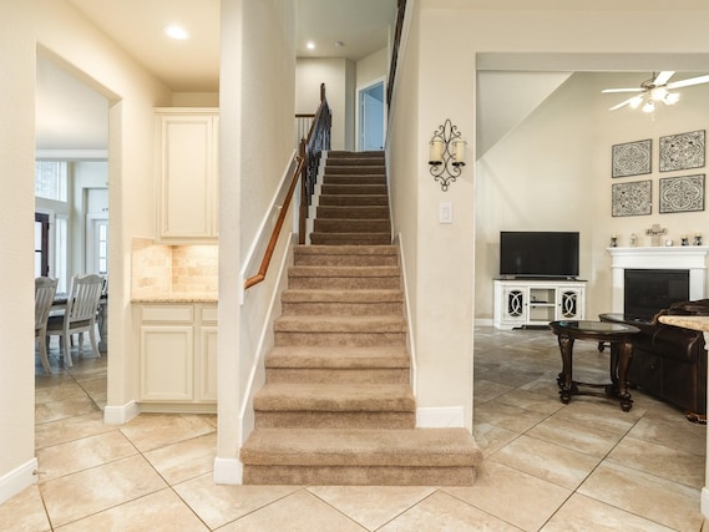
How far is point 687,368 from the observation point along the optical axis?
303cm

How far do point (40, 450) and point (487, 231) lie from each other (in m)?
6.97

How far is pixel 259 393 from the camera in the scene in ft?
8.08

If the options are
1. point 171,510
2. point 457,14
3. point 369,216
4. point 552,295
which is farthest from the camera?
point 552,295

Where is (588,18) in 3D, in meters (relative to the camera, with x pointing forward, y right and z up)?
(2.39, 1.43, 1.51)

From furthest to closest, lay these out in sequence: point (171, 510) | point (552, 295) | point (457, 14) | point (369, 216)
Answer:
point (552, 295) > point (369, 216) > point (457, 14) > point (171, 510)

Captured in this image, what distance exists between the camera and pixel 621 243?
6915 millimetres

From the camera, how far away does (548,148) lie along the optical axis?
742 centimetres

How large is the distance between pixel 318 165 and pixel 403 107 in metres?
2.67

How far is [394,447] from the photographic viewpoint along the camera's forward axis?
2.15 m

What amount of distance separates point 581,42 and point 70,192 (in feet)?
33.1

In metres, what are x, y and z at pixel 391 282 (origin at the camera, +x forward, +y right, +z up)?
(3.55, 0.34, -0.15)

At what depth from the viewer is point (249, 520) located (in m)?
1.83

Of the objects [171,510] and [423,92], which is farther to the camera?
[423,92]

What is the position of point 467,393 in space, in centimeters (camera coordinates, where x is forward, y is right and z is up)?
(247, 71, -80)

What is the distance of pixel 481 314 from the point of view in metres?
7.44

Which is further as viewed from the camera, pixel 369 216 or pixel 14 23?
pixel 369 216

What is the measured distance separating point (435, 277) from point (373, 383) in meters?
0.85

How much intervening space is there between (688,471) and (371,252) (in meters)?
2.74

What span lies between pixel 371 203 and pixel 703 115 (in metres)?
5.48

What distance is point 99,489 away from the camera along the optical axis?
2.10 m

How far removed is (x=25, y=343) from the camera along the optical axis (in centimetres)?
216
